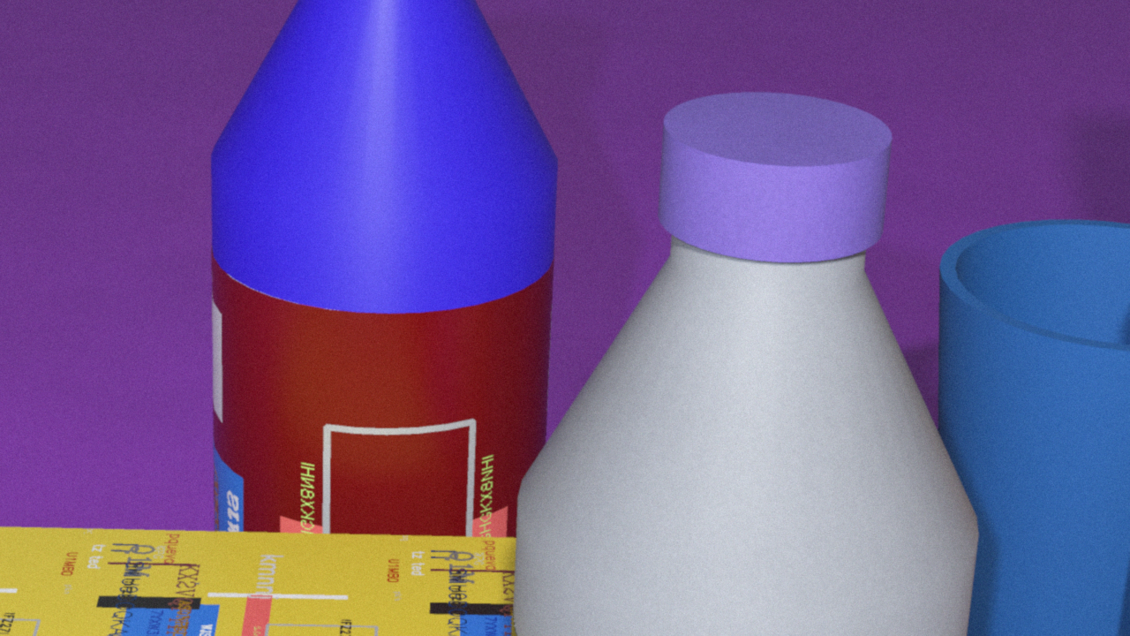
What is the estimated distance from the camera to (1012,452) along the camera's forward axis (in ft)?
1.58

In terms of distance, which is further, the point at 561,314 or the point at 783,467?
the point at 561,314

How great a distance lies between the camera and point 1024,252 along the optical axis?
0.52 m

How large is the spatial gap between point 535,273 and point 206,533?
3.04 inches

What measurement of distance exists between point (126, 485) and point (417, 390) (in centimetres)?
18.7

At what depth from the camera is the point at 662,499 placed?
1.112 feet

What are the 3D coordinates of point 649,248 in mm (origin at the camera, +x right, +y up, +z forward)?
(26, 21, 805)

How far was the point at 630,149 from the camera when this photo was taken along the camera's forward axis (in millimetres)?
890

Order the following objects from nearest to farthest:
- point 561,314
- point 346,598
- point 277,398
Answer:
point 346,598, point 277,398, point 561,314

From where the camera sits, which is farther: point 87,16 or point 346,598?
point 87,16

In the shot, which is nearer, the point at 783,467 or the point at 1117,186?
the point at 783,467

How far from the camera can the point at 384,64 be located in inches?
18.30

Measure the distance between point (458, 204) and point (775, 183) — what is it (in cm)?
14.4

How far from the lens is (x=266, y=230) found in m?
0.47

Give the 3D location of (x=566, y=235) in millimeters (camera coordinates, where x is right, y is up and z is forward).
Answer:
(0, 26, 813)

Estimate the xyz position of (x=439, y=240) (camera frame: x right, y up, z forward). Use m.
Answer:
(-0.022, 0.014, 0.466)

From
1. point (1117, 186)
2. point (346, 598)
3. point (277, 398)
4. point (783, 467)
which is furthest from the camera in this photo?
point (1117, 186)

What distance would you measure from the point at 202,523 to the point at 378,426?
0.16 meters

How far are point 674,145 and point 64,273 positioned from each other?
45.8 centimetres

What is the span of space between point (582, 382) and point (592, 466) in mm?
363

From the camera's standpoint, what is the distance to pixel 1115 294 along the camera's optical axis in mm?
524

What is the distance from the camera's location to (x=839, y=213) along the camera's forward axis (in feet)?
1.09

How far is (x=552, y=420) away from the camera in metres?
0.69
